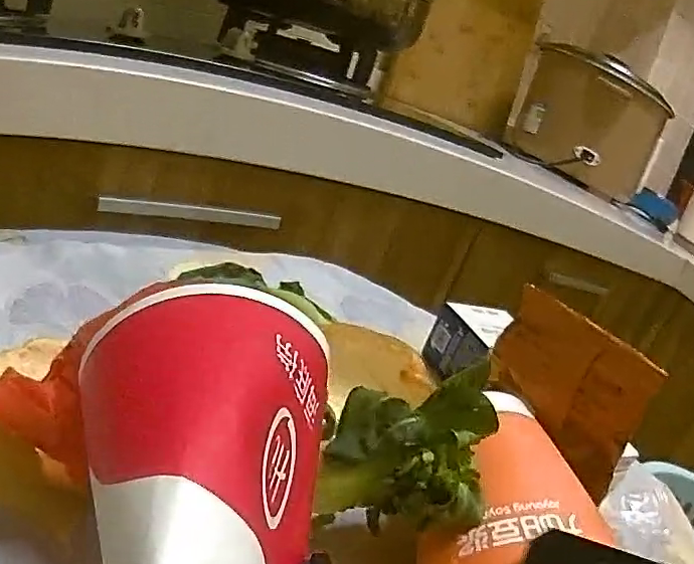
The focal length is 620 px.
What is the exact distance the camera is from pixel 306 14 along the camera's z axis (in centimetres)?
67.1

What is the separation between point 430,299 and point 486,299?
82 mm

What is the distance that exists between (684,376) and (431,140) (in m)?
0.571

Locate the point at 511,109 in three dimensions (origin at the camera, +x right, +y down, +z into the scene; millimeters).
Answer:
(360, -381, 1274)

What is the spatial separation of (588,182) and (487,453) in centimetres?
93.1

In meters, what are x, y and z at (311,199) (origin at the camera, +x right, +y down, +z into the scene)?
(-0.027, -0.067, 0.499)

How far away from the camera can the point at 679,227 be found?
109.7cm

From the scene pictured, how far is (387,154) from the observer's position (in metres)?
0.504

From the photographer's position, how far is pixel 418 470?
0.183 metres

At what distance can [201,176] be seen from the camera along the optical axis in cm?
44.1

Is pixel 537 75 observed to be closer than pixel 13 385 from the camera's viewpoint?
No

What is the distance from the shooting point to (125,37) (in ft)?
1.562

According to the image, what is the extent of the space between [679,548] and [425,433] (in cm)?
24.6

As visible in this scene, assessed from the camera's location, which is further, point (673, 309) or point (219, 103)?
point (673, 309)

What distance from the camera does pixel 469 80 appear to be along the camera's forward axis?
119.2 centimetres

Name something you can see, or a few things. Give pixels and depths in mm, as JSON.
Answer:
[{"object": "red-and-white cup", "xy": [199, 485], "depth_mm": 78}]

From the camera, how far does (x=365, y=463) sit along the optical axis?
7.40 inches

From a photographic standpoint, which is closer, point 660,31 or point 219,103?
point 219,103
